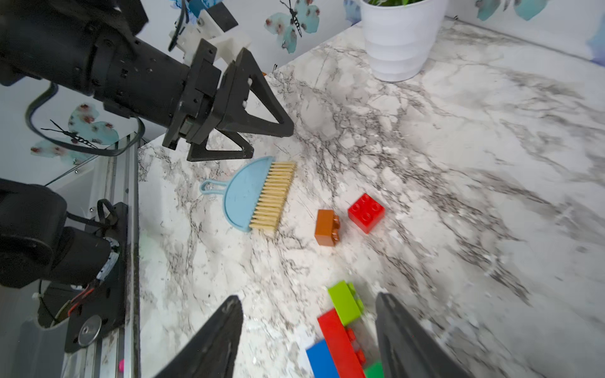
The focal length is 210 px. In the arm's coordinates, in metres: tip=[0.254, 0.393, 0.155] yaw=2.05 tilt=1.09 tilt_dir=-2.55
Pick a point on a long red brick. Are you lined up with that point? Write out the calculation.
Long red brick: at (340, 343)
Going straight down, the gripper lands at: (333, 327)
Error right in the image ≈ 0.006 m
Error up in the image ≈ -0.011 m
Image right, in the arm's axes = (cos(yaw), sin(yaw)) = (cos(2.05), sin(2.05)) = (-0.461, 0.887)
Image up, in the arm's axes = (-sin(yaw), cos(yaw)) = (-0.887, -0.461)
Move = error right × image right + error up × image up = 0.006 × (-0.461, 0.887) + (-0.011) × (-0.887, -0.461) = (0.007, 0.010) m
Target = tip + move = (0.254, 0.393) + (0.007, 0.010) = (0.261, 0.403) m
Length of the move = √(0.007² + 0.010²) = 0.012 m
Lined up (within 0.02 m)? 0.012 < 0.02, so yes
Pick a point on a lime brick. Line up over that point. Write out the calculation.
Lime brick: at (343, 302)
Going straight down, the gripper lands at: (333, 327)
Error right in the image ≈ 0.011 m
Error up in the image ≈ 0.018 m
Image right, in the arm's axes = (cos(yaw), sin(yaw)) = (cos(2.05), sin(2.05)) = (-0.461, 0.887)
Image up, in the arm's axes = (-sin(yaw), cos(yaw)) = (-0.887, -0.461)
Move = error right × image right + error up × image up = 0.011 × (-0.461, 0.887) + 0.018 × (-0.887, -0.461) = (-0.021, 0.001) m
Target = tip + move = (0.254, 0.393) + (-0.021, 0.001) = (0.233, 0.394) m
Length of the move = √((-0.021)² + 0.001²) = 0.021 m
Lined up to begin with (within 0.02 m)? 0.021 ≥ 0.02, so no
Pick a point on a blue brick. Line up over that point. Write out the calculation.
Blue brick: at (322, 359)
Going straight down, the gripper lands at: (333, 327)
Error right in the image ≈ -0.010 m
Error up in the image ≈ -0.022 m
Image right, in the arm's axes = (cos(yaw), sin(yaw)) = (cos(2.05), sin(2.05)) = (-0.461, 0.887)
Image up, in the arm's axes = (-sin(yaw), cos(yaw)) = (-0.887, -0.461)
Move = error right × image right + error up × image up = -0.010 × (-0.461, 0.887) + (-0.022) × (-0.887, -0.461) = (0.024, 0.001) m
Target = tip + move = (0.254, 0.393) + (0.024, 0.001) = (0.278, 0.394) m
Length of the move = √(0.024² + 0.001²) = 0.024 m
Lined up to begin with (within 0.02 m)? 0.024 ≥ 0.02, so no
